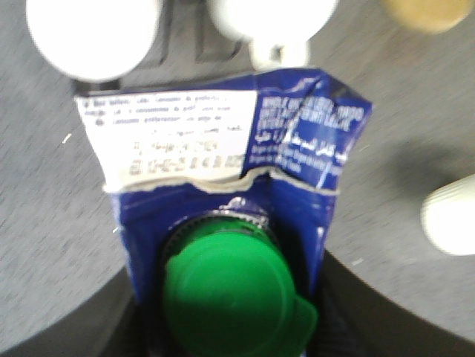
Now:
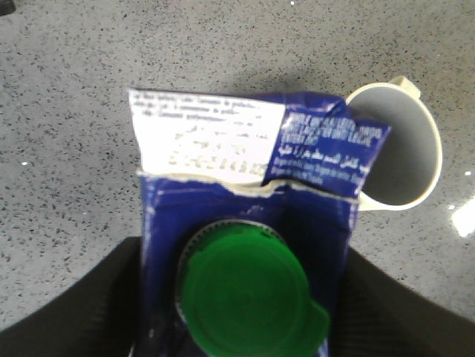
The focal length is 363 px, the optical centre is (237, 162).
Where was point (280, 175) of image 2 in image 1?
moved
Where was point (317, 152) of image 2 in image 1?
moved
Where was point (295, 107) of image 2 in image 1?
moved
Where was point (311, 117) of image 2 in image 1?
moved
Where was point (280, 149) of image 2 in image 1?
moved
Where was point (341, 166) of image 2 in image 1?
moved
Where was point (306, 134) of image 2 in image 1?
moved
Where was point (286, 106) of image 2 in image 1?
moved
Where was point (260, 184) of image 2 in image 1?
moved
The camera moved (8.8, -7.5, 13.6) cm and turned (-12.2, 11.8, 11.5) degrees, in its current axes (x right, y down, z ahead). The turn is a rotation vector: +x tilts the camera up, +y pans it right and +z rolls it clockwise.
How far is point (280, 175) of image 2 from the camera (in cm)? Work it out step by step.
Match in image 1: it moved, so can't triangulate
Depth ≈ 9.5 cm
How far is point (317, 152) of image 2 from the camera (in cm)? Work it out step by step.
Match in image 1: it moved, so can't triangulate
Depth ≈ 9.1 cm
